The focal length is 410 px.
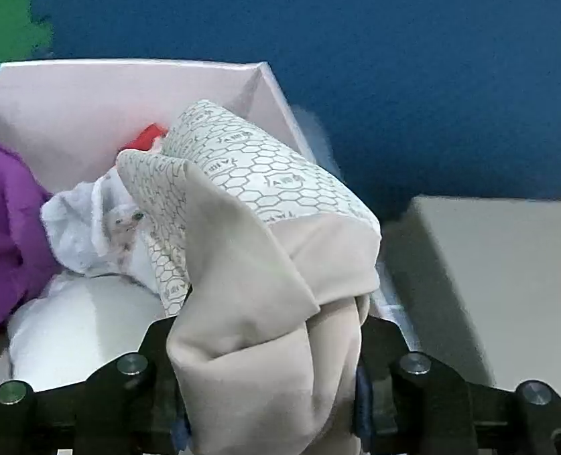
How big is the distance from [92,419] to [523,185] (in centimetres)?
80.6

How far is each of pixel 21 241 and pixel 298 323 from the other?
0.548ft

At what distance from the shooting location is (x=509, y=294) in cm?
38.9

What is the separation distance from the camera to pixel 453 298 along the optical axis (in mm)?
374

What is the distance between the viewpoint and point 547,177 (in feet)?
2.253

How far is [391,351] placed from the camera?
0.295 ft

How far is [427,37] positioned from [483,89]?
0.443 ft

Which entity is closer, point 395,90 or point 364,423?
point 364,423

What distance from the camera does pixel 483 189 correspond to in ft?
2.199

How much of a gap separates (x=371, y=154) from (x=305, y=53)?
0.633 feet

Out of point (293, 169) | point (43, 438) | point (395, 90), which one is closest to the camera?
point (43, 438)

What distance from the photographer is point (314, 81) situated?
0.434 m

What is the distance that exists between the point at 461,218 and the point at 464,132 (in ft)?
0.571

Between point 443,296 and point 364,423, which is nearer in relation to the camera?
point 364,423

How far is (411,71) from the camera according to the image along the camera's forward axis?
0.442 meters

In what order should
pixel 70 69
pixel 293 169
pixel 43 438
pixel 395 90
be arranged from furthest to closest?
pixel 395 90, pixel 70 69, pixel 293 169, pixel 43 438

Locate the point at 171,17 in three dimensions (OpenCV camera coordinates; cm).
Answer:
(-10.4, -19.7, 34.3)

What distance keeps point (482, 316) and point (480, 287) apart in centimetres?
3.6

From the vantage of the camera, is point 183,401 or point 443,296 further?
point 443,296

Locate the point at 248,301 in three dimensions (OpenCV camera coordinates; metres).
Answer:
(-0.006, 0.014, 0.078)

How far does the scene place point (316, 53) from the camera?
0.404 metres

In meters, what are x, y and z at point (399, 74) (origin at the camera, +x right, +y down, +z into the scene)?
(0.140, -0.176, 0.443)

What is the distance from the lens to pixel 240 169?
0.352 feet
